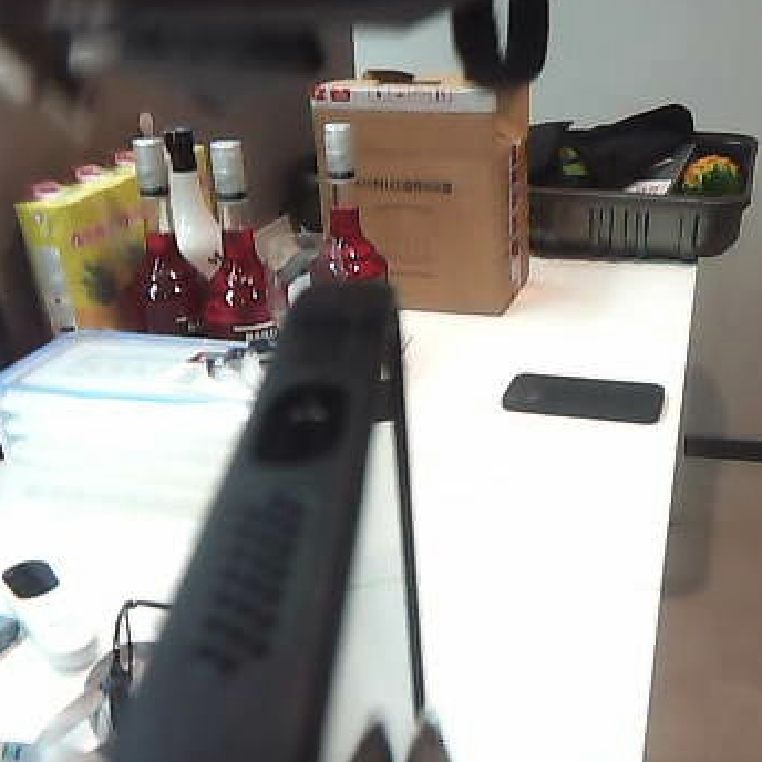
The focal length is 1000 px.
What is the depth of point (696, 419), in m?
2.36
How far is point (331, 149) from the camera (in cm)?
106.4
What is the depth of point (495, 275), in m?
1.29
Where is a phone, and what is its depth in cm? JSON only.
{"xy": [554, 395], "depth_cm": 105.3}
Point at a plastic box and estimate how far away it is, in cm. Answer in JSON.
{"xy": [579, 222], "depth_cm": 147.8}
